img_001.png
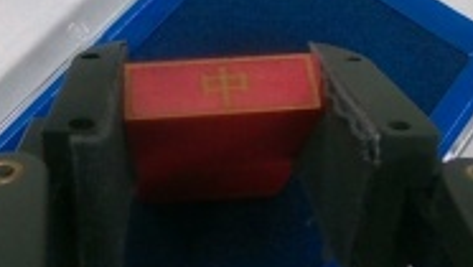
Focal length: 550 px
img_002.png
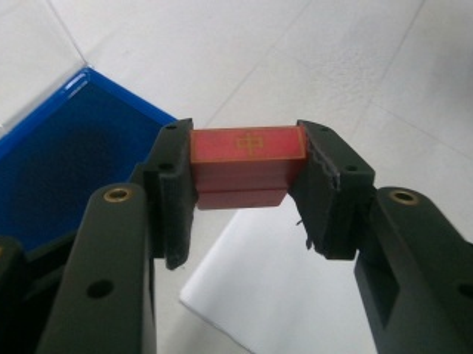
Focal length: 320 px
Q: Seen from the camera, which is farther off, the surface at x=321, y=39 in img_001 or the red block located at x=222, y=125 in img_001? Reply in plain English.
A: Between the surface at x=321, y=39 in img_001 and the red block located at x=222, y=125 in img_001, the greater distance from the camera belongs to the surface at x=321, y=39 in img_001.
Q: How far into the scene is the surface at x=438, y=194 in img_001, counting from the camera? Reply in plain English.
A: Along the camera's viewing axis, the surface at x=438, y=194 in img_001 is 7.7 centimeters out.
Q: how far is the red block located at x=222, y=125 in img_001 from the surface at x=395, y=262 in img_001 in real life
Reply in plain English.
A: The straight-line distance between the surface at x=395, y=262 in img_001 and the red block located at x=222, y=125 in img_001 is 3.3 centimeters.
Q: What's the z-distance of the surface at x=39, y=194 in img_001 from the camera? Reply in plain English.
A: Relative to the camera, the surface at x=39, y=194 in img_001 sits at a depth of 6.7 centimeters.
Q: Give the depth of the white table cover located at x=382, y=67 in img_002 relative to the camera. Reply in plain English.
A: The scene depth at the white table cover located at x=382, y=67 in img_002 is 28.3 centimeters.
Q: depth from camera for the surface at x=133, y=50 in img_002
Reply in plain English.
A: The photo places the surface at x=133, y=50 in img_002 at a depth of 24.4 centimeters.
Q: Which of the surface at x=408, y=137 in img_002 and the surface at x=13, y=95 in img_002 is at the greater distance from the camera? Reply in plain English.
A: In terms of distance to the camera, between the surface at x=408, y=137 in img_002 and the surface at x=13, y=95 in img_002 the larger belongs to the surface at x=408, y=137 in img_002.
